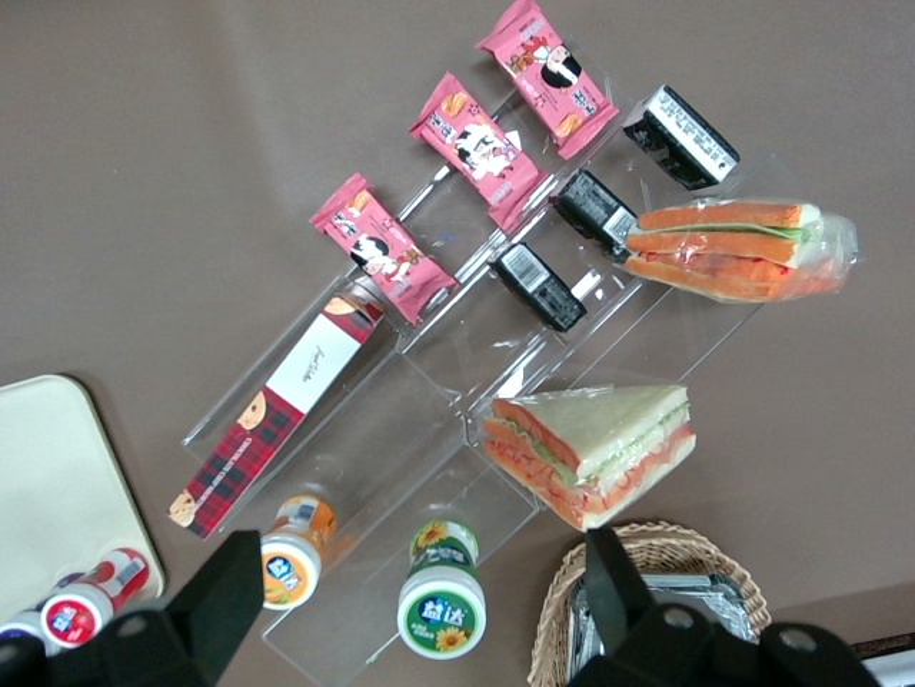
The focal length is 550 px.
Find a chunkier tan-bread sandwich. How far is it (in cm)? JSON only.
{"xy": [594, 448], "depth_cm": 30.0}
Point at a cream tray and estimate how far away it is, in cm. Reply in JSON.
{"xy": [42, 473], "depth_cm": 56.1}
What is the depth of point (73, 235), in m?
0.523
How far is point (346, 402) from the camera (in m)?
0.536
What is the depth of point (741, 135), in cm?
50.8
